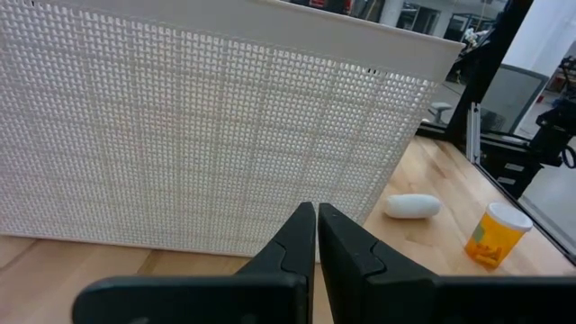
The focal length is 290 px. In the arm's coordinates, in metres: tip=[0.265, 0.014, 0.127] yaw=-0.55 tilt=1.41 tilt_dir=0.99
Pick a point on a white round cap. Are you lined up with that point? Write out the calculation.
White round cap: pixel (507, 215)
Going straight down, the gripper lands: below the picture
Gap right in the picture: about 0.254 m
Gap up in the picture: about 0.171 m
Picture right, in the arm's axes = (cos(yaw), sin(yaw)) = (cos(-0.55), sin(-0.55)) = (0.853, -0.523)
Picture up, in the arm's axes = (-sin(yaw), cos(yaw)) = (0.523, 0.853)
Move = gap right * picture right + gap up * picture up = 0.254 * (0.853, -0.523) + 0.171 * (0.523, 0.853) = (0.306, 0.013) m
Target = tip + move = (0.265, 0.014) + (0.306, 0.013) = (0.571, 0.027) m
Length of the move = sqrt(0.306^2 + 0.013^2) = 0.306 m
Lined up (within 0.02 m)? 0.306 >= 0.02, so no
